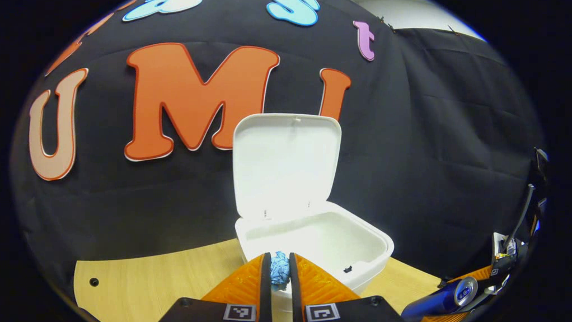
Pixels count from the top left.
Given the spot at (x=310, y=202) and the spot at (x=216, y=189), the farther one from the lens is the spot at (x=216, y=189).
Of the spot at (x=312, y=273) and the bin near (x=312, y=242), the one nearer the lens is the spot at (x=312, y=273).
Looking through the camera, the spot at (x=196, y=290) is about 0.323 metres away.
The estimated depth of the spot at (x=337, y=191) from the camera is 0.699 metres.
